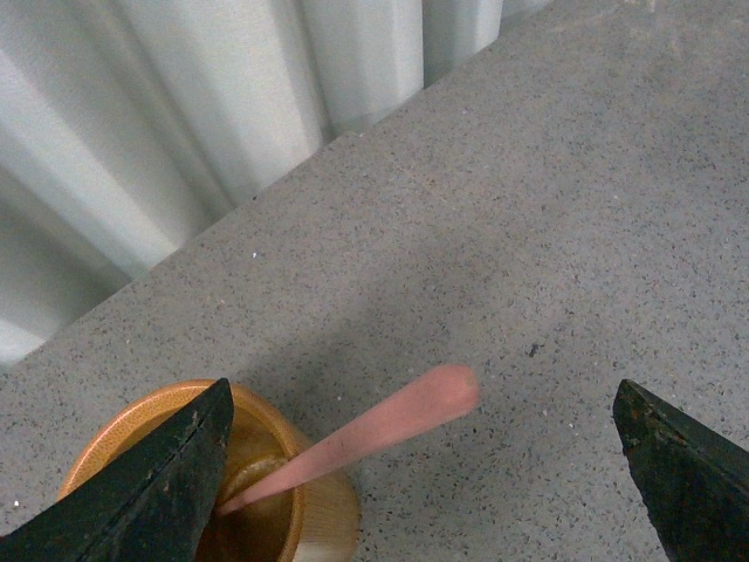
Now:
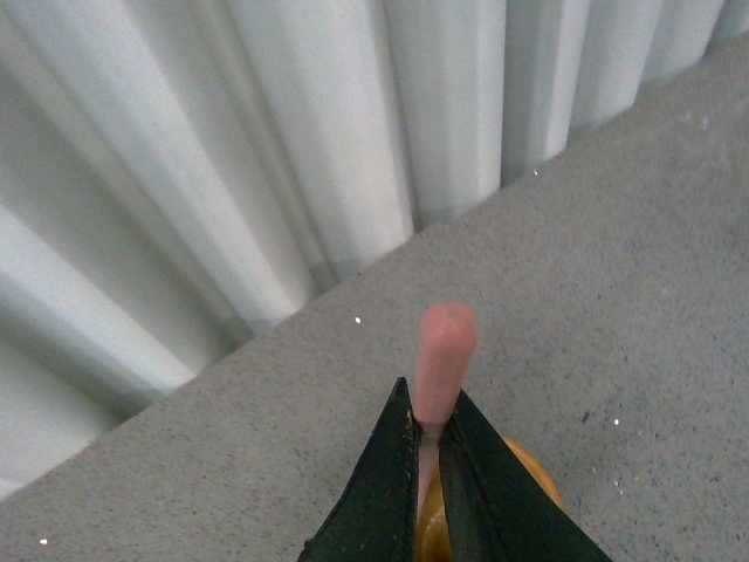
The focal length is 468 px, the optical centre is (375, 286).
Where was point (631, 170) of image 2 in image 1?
[573, 60]
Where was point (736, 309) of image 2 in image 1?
[695, 212]
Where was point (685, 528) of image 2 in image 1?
hidden
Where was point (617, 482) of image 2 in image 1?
[572, 424]
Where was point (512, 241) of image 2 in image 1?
[439, 148]
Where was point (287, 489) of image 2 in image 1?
hidden
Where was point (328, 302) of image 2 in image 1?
[216, 235]
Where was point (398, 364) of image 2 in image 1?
[306, 305]
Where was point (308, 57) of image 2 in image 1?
out of view
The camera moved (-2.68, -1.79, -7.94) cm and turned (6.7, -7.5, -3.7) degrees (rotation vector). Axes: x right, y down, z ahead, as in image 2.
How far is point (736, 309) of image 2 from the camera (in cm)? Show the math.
Same point in image 1: (695, 212)
Lens distortion: small
Without the rotation = (695, 212) rotated by (-6.7, 7.5, 3.7) degrees = (793, 287)
Shift in x = 793 − 736 = 57 px
Pixels from centre = 793 − 375 = 418 px
Depth = (focal length × move right − pixels from centre × move ahead) / shift = (468 × (-2.68) − 418 × (-7.94)) / 57 = (-1254.24 − (-3318.92)) / 57 = 2064.68 / 57 = 36.2 cm
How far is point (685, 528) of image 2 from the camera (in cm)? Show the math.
Same point in image 1: hidden, so can't triangulate
Depth ≈ 29.2 cm
